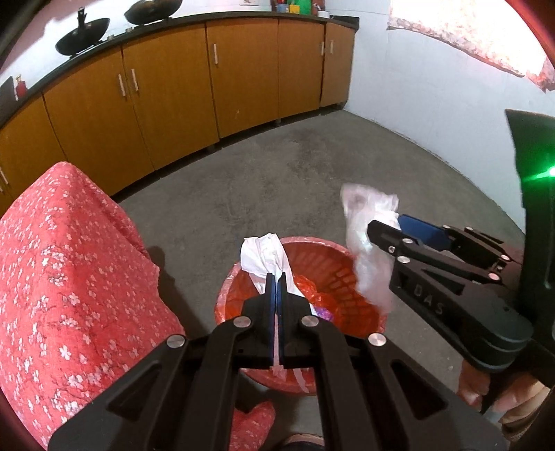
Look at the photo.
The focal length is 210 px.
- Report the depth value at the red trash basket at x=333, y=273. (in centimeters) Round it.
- Maybe 42 cm.
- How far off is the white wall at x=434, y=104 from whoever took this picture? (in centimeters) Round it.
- Its depth is about 95 cm.
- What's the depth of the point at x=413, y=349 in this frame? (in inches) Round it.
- Estimated at 18 in.
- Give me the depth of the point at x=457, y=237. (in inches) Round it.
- About 5 in from the camera.
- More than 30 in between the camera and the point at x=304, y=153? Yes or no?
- Yes
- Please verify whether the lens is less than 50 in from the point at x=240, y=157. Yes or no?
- Yes
